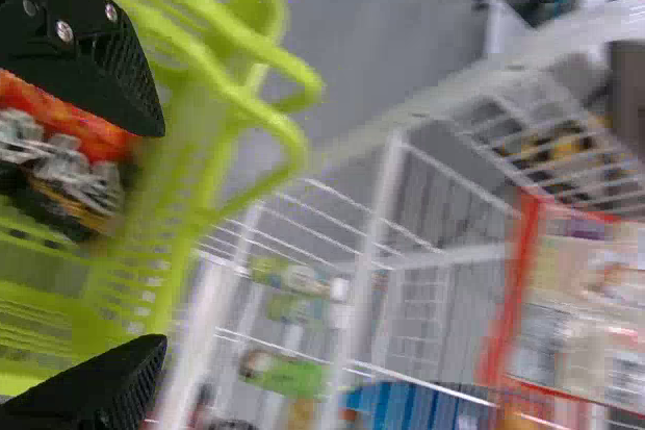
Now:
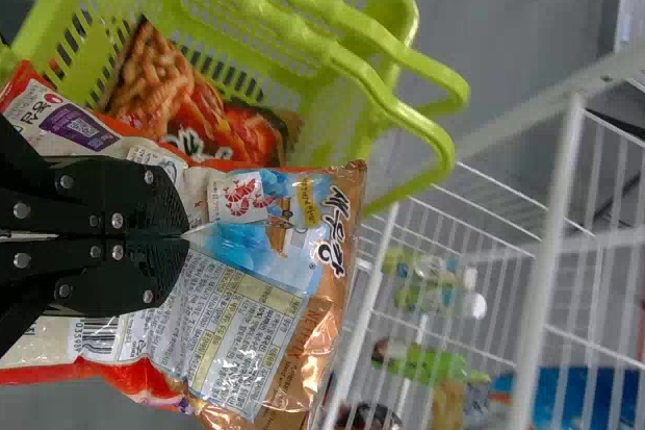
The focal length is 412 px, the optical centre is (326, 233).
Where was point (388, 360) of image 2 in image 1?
[255, 374]
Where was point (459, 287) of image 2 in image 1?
[327, 298]
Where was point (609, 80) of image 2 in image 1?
[422, 117]
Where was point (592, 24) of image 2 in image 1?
[467, 50]
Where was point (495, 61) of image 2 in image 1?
[383, 75]
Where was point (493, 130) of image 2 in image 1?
[333, 153]
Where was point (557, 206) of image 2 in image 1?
[370, 239]
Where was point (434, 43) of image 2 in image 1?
[325, 50]
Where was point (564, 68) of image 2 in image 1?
hidden
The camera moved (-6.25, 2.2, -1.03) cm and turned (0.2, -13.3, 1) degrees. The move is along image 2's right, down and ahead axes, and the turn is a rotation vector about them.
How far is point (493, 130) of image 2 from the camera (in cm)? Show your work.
Same point in image 1: (333, 153)
Lens distortion: small
Corrected for the turn = (333, 153) rotated by (-0.2, 13.3, -1) degrees = (429, 151)
Shift in x = 429 − 493 = -64 px
Pixels from centre = 429 − 326 = 103 px
Depth = (focal length × move right − pixels from centre × move ahead) / shift = (412 × (-6.25) − 103 × (-1.03)) / (-64) = (-2575 − (-106.09)) / (-64) = -2468.91 / (-64) = 38.6 cm
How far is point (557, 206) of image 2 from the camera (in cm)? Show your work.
Same point in image 1: (370, 239)
Lens distortion: small
Corrected for the turn = (370, 239) rotated by (-0.2, 13.3, -1) degrees = (471, 239)
Shift in x = 471 − 557 = -86 px
Pixels from centre = 471 − 326 = 145 px
Depth = (focal length × move right − pixels from centre × move ahead) / shift = (412 × (-6.25) − 145 × (-1.03)) / (-86) = (-2575 − (-149.35)) / (-86) = -2425.65 / (-86) = 28.2 cm
